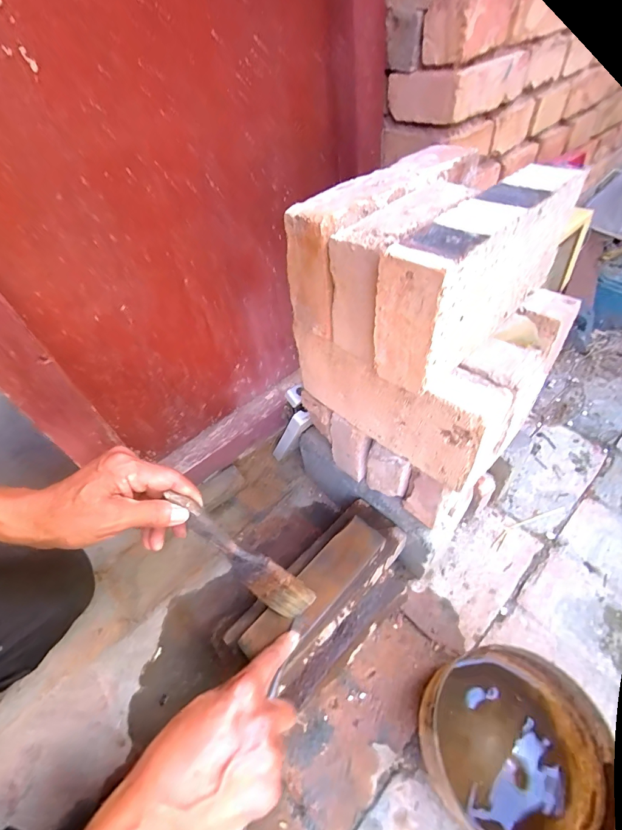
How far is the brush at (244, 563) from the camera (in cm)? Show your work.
Opposite edges: (164, 497), (309, 607)
Physical size parallel to the image plane ≈ 18.8 cm
Size in pixels = sqrt((309 - 164)^2 + (607 - 497)^2) = 182 px
Focal length ≈ 370 px
Distance = focal length * physical size / size in pixels = 370 * 18.8 / 182 = 38.2 cm
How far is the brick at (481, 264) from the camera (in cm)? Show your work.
Opposite edges: (373, 346), (586, 174)
Physical size parallel to the image plane ≈ 23.9 cm
Size in pixels = sqrt((586 - 373)^2 + (346 - 174)^2) = 274 px
Distance = focal length * physical size / size in pixels = 370 * 23.9 / 274 = 32.3 cm
